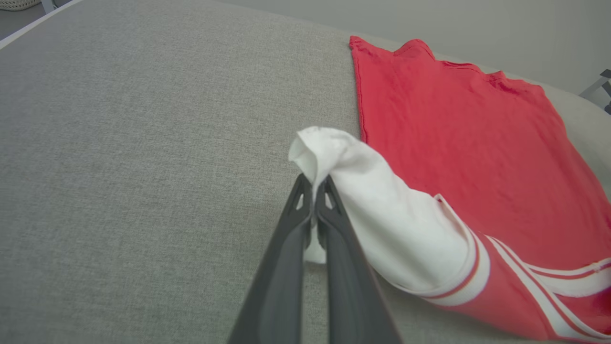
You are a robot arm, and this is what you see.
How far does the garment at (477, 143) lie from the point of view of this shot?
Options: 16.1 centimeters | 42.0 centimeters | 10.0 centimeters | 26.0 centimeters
26.0 centimeters
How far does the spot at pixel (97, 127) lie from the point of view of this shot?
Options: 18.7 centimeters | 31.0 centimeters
18.7 centimeters
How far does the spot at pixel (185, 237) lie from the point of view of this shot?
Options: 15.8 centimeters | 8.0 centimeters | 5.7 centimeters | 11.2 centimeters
15.8 centimeters
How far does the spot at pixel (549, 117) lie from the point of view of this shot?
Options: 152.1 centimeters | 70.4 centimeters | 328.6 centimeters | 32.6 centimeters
32.6 centimeters
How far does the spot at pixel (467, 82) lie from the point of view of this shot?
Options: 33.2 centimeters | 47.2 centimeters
33.2 centimeters
